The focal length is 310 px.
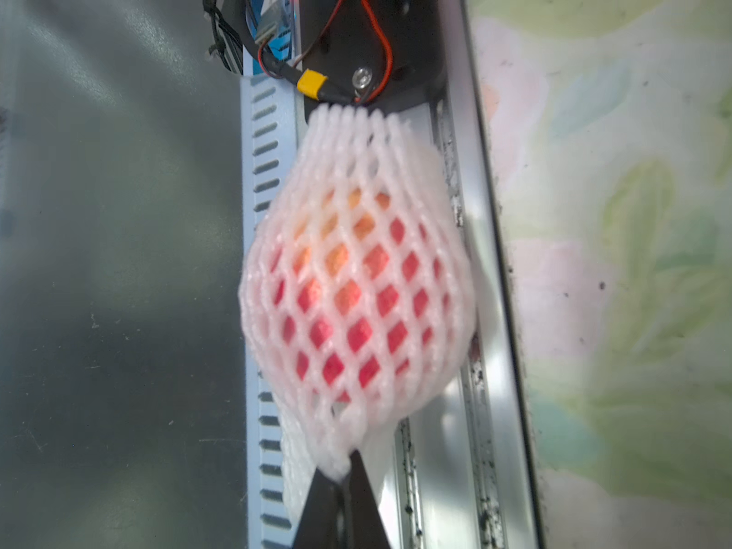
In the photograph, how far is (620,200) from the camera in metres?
0.115

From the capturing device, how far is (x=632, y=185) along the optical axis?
11.4cm

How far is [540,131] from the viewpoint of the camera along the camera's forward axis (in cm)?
12.7

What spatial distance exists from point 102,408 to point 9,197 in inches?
10.41

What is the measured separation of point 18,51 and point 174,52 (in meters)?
0.291

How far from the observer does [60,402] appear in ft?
0.705

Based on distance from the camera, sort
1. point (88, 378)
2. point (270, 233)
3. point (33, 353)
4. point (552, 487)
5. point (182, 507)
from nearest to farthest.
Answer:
point (270, 233)
point (552, 487)
point (182, 507)
point (88, 378)
point (33, 353)

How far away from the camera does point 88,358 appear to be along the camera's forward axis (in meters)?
0.209

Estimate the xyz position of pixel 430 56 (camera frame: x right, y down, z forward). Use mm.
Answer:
(26, -84, 134)

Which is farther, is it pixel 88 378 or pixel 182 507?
pixel 88 378

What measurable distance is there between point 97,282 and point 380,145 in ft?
0.802

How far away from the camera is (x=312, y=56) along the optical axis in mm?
151

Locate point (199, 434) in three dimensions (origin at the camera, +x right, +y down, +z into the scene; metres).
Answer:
(-0.095, 0.085, 0.163)

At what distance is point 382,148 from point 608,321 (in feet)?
0.306

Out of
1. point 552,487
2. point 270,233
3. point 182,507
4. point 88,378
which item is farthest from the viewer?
point 88,378

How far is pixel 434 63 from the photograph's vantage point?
13.4 centimetres

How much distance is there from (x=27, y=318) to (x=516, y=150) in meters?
0.390

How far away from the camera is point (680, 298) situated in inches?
4.16

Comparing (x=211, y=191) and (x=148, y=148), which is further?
(x=148, y=148)

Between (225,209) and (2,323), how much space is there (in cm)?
29.1

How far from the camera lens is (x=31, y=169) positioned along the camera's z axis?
10.99 inches

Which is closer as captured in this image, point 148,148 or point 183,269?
point 183,269

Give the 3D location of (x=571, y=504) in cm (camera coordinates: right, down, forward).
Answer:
(6.9, 7.2, 10.7)
